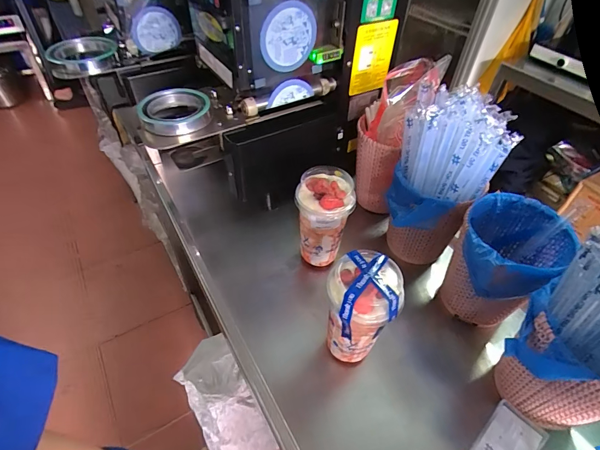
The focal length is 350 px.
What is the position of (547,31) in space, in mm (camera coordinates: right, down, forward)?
(1052, -823, 1488)

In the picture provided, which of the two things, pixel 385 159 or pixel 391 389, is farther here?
pixel 385 159

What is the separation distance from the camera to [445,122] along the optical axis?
1.542 feet

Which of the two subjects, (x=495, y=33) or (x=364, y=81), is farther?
(x=495, y=33)

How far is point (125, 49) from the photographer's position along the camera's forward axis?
74.1cm

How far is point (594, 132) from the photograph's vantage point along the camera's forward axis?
1.580m

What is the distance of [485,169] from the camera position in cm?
49.0

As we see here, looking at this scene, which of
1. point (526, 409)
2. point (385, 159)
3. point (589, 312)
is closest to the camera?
point (589, 312)

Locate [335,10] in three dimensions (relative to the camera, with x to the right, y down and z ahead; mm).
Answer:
(56, -336, 549)

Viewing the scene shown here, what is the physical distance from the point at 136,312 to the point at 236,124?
1156 mm

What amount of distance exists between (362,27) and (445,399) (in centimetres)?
58.9

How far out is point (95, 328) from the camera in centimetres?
144.3

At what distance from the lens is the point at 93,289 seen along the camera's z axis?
155.3 centimetres

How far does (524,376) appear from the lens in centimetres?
43.6

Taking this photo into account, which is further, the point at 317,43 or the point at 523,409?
the point at 317,43

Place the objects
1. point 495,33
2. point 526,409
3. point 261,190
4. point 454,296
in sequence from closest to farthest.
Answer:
point 526,409 < point 454,296 < point 261,190 < point 495,33

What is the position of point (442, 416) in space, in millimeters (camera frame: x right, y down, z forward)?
(197, 265, 484)

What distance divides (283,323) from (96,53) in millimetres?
741

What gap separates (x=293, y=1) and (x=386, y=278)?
0.418 m

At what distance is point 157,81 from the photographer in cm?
80.8

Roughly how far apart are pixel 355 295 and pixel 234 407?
0.447 m

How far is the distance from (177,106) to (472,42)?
128.4 cm

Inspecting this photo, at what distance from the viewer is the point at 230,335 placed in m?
0.489
